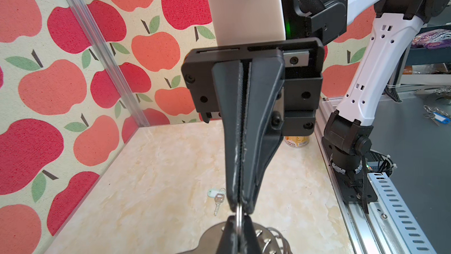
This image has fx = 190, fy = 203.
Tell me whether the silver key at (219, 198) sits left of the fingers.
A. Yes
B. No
A
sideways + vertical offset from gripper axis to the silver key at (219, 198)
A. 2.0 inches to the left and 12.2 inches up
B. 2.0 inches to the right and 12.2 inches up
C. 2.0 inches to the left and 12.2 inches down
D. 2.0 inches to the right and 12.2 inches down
C
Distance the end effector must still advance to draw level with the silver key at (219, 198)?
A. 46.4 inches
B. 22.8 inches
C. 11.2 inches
C
